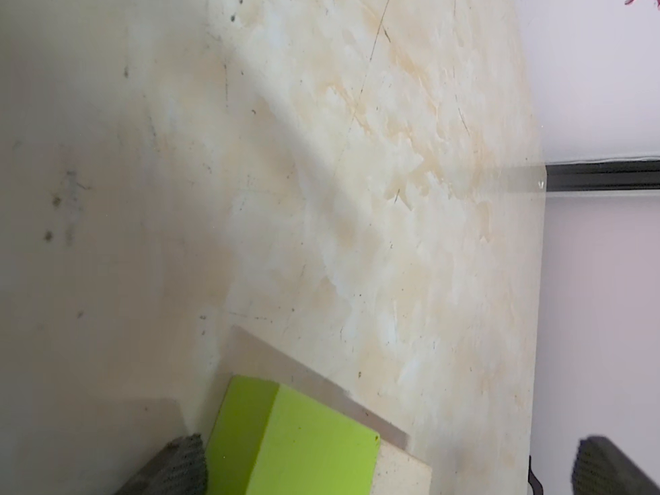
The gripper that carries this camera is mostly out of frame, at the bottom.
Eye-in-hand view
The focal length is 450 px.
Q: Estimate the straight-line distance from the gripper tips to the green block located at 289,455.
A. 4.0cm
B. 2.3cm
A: B
